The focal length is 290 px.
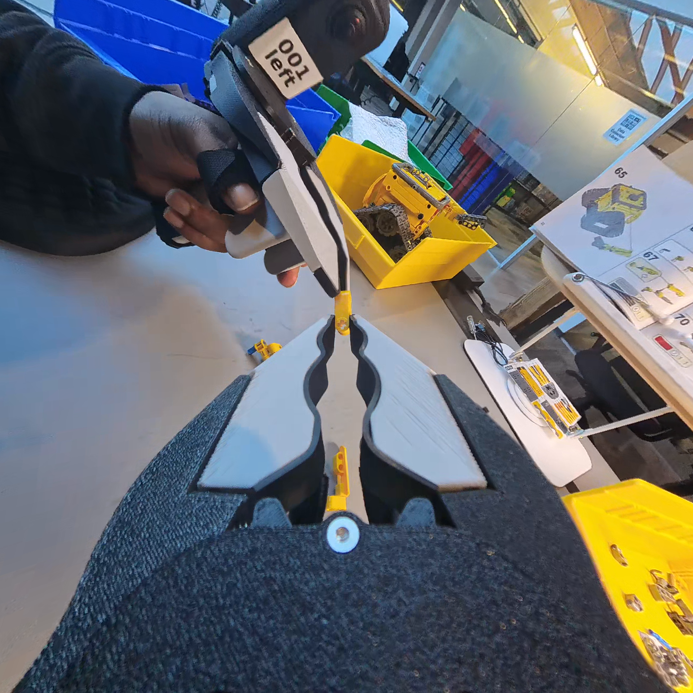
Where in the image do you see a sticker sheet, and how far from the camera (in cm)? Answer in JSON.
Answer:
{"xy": [540, 401], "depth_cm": 45.1}

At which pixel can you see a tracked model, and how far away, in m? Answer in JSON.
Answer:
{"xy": [405, 232], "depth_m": 0.429}

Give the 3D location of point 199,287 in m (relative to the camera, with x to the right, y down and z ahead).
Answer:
(-0.132, -0.053, 0.261)

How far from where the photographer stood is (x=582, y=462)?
0.42 metres

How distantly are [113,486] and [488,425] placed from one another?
0.611 ft

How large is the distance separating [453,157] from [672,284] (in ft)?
18.00

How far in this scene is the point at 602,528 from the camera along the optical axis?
1.028ft

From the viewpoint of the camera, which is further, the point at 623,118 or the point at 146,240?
the point at 623,118

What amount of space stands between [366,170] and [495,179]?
4.77 metres

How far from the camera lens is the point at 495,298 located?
2.96 meters

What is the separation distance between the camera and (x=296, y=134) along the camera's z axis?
18.7 cm

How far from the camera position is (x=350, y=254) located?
43.1 centimetres

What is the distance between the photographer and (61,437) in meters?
0.15

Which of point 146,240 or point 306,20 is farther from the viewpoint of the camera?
point 146,240

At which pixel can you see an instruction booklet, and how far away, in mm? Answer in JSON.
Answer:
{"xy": [637, 232], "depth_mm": 329}

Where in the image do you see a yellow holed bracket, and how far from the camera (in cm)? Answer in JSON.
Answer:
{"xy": [339, 476], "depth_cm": 21.6}

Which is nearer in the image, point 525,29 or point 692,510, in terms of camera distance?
point 692,510

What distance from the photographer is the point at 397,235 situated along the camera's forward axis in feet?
1.47

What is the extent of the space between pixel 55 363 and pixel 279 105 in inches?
8.23

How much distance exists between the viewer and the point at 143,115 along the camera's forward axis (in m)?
0.17

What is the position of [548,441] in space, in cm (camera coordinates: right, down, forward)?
(28.6, 13.4, 41.2)
